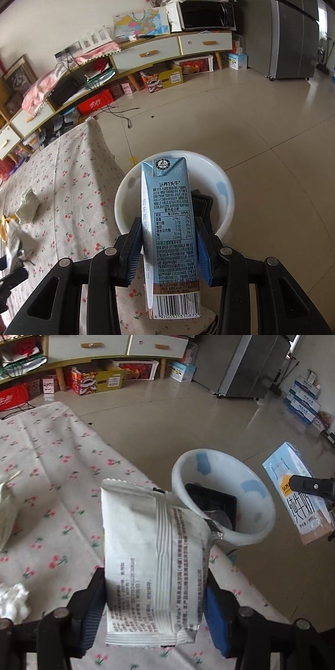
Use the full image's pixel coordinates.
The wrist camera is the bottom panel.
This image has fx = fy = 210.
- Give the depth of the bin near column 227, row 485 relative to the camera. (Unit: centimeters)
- That's 39.5 cm.
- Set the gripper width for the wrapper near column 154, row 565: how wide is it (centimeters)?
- 5.2 cm wide.
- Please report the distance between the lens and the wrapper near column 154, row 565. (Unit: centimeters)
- About 9.6 cm from the camera.
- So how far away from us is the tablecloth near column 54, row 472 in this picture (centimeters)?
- About 23.1 cm.
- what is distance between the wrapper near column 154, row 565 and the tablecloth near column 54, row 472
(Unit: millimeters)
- Somewhere around 201 mm.
